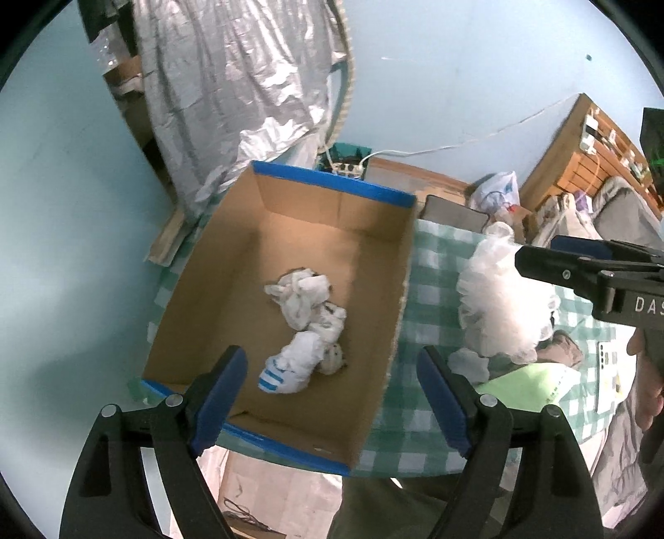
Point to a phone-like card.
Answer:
(608, 373)

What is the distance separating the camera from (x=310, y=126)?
1.604 ft

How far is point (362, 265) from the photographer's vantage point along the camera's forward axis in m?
0.36

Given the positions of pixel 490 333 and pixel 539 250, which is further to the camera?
pixel 490 333

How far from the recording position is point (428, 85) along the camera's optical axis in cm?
82.9

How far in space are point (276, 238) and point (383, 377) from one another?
0.26m

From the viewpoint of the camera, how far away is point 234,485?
0.74 m

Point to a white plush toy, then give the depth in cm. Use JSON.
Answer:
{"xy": [305, 297], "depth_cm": 30.1}

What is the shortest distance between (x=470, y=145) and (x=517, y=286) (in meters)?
1.17

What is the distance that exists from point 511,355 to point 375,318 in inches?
8.17

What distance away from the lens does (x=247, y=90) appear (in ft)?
1.18

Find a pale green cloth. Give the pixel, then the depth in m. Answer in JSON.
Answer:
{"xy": [527, 382], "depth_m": 0.246}

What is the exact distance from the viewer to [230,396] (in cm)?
8.9

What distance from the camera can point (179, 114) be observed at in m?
0.26

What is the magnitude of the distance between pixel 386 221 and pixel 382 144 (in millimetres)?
1132

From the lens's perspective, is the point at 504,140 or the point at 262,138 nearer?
the point at 262,138

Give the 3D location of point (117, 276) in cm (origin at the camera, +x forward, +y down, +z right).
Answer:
(26.9, -0.4, -30.2)

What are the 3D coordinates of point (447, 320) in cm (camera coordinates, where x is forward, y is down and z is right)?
(33.1, 6.0, 16.8)

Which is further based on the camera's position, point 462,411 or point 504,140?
point 504,140

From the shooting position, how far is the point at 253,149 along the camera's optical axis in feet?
1.50
